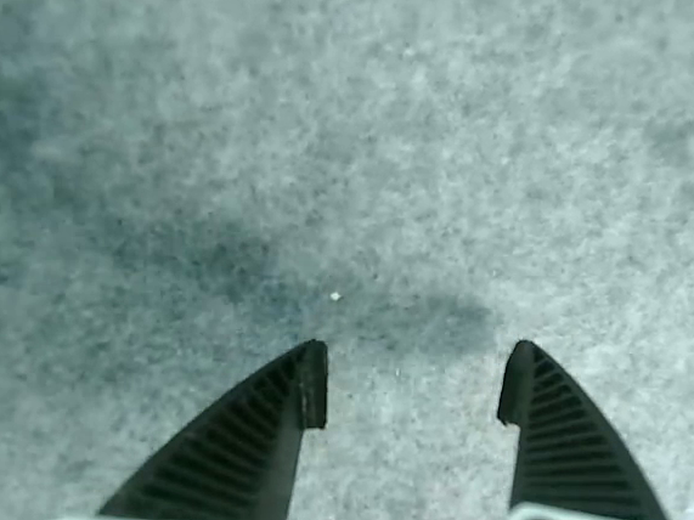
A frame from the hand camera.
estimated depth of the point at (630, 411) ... 135 millimeters
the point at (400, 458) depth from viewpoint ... 134 millimeters
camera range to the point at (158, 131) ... 114 millimeters
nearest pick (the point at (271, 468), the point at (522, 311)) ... the point at (271, 468)
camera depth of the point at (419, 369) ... 129 millimeters
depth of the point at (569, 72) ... 116 millimeters
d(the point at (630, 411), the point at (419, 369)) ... 55 millimeters
